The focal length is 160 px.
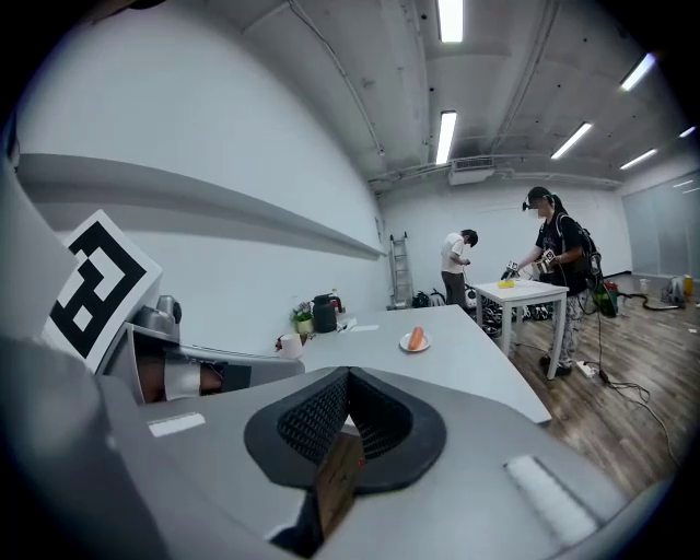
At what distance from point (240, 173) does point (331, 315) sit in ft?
2.825

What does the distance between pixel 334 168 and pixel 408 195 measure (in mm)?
2727

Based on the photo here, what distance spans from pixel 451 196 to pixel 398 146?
181.9cm

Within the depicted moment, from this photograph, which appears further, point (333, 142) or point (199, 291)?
point (333, 142)

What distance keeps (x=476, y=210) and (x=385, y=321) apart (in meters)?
3.876

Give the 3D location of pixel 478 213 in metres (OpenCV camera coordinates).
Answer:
(2.929, -1.554, 3.062)

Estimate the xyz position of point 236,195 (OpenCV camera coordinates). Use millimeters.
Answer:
(-489, -375, 585)

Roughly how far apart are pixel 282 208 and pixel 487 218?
4.239 m

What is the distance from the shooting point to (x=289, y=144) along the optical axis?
36.01 inches

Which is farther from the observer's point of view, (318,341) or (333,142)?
(333,142)

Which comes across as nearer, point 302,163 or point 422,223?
point 302,163

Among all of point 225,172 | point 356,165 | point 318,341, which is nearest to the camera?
point 225,172

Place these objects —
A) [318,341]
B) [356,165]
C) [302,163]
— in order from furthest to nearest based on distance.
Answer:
[356,165], [302,163], [318,341]

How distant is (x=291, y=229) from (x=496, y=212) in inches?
170.81

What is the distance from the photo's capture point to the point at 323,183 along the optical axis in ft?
4.329

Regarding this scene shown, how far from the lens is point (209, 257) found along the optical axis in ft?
1.859

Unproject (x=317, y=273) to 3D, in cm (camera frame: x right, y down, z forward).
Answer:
(-26.1, -6.3, 131.7)

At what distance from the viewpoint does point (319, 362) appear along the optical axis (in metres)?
0.581

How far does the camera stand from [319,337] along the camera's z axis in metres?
0.856

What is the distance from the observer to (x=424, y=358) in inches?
19.65

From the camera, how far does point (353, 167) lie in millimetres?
2303

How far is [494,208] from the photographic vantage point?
2.896 metres

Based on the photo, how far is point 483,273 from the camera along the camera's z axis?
10.165ft
